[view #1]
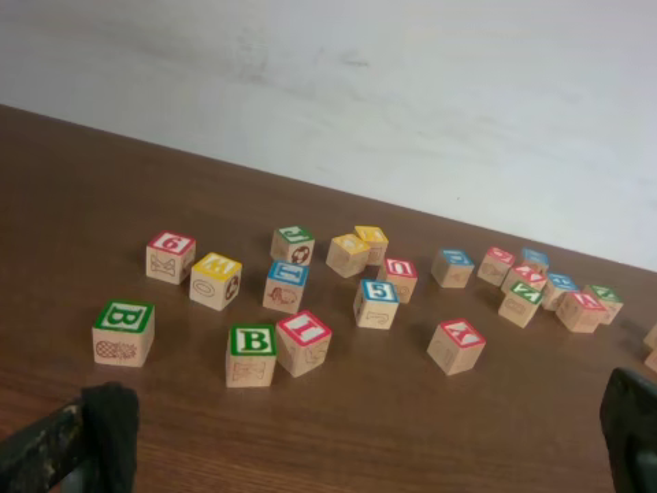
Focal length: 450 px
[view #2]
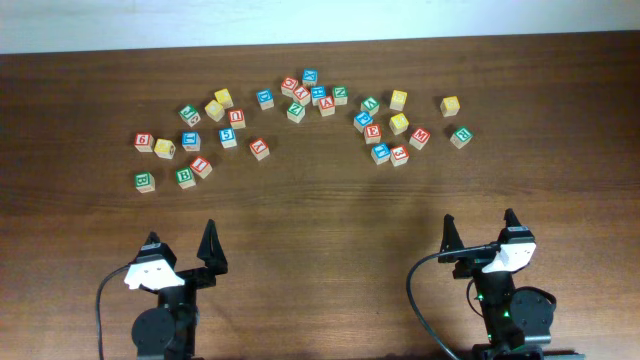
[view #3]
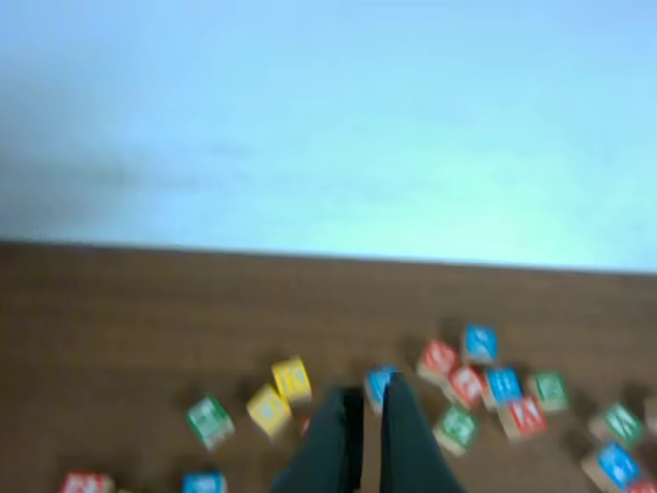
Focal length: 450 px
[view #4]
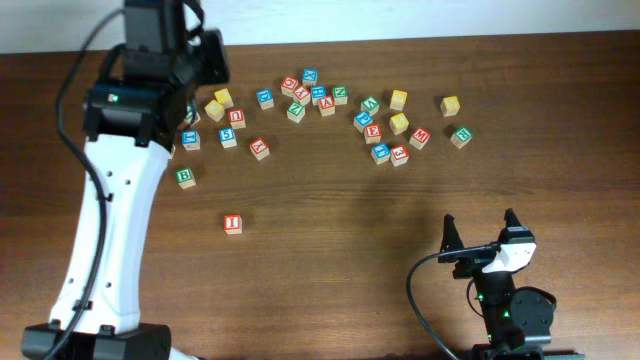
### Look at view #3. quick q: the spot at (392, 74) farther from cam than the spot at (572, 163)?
no

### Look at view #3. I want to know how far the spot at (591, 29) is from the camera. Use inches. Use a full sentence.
The photo places the spot at (591, 29) at a depth of 11.9 inches.

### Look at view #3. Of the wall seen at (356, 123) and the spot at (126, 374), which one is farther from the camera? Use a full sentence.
Ranking the spot at (126, 374) and the wall seen at (356, 123) by depth, the farther comes out as the spot at (126, 374).

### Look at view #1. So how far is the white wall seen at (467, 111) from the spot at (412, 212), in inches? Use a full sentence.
The distance of the white wall seen at (467, 111) from the spot at (412, 212) is about 6.0 inches.

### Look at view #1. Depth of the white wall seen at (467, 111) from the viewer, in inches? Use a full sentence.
The estimated depth of the white wall seen at (467, 111) from the camera is 21.8 inches.

